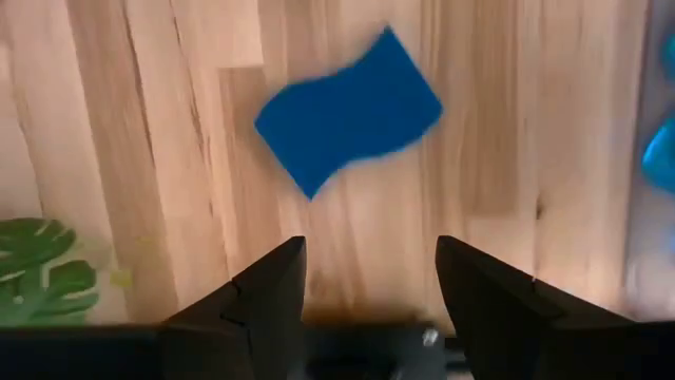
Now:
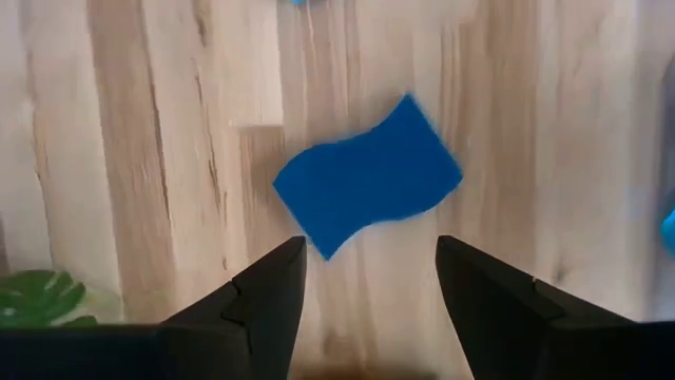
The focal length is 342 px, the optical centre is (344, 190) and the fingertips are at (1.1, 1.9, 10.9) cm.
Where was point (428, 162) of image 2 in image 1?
[408, 95]
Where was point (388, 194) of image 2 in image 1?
[368, 129]
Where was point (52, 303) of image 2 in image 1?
[43, 248]
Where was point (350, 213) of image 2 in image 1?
[331, 150]
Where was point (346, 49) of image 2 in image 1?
out of view
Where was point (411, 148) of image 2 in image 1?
[391, 81]
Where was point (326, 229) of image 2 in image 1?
[308, 168]
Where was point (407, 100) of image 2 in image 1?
[388, 33]
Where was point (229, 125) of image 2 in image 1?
[208, 66]
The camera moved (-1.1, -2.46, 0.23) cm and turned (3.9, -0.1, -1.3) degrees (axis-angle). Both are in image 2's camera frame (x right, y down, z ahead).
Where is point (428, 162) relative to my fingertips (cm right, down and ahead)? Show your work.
Same point in image 1: (408, 95)
Lens distortion: small
Corrected for the turn = (408, 95) rotated by (-3.9, 0.1, 1.3) degrees = (409, 121)
Shift in y = 121 − 162 = -41 px
Pixels from centre = 121 − 190 = -69 px
Depth = (focal length × move down − pixels from centre × move ahead) / shift = (342 × (-2.46) − (-69) × 0.23) / (-41) = (-841.32 − (-15.87)) / (-41) = -825.45 / (-41) = 20.1 cm
Right of the camera = (x − centre x) × depth / focal length = (428 − 344) × 20.1 / 342 = 4.9 cm
Down from the camera = (y − centre y) × depth / focal length = (162 − 190) × 20.1 / 342 = -1.6 cm
Offset = (right, down, depth) − fingertips = (4.9, -1.6, 20.1) − (1.1, 1.9, 10.9) = (3.8, -3.5, 9.2) cm
If I closed now, would that point be between the fingertips? no
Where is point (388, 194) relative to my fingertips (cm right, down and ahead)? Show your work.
Same point in image 1: (368, 129)
Lens distortion: small
Corrected for the turn = (368, 129) rotated by (-3.9, 0.1, 1.3) degrees = (369, 153)
Shift in y = 153 − 194 = -41 px
Pixels from centre = 153 − 190 = -37 px
Depth = (focal length × move down − pixels from centre × move ahead) / shift = (342 × (-2.46) − (-37) × 0.23) / (-41) = (-841.32 − (-8.51)) / (-41) = -832.81 / (-41) = 20.3 cm
Right of the camera = (x − centre x) × depth / focal length = (388 − 344) × 20.3 / 342 = 2.6 cm
Down from the camera = (y − centre y) × depth / focal length = (194 − 190) × 20.3 / 342 = 0.2 cm
Offset = (right, down, depth) − fingertips = (2.6, 0.2, 20.3) − (1.1, 1.9, 10.9) = (1.5, -1.7, 9.4) cm
If I closed now, would that point be between the fingertips? no
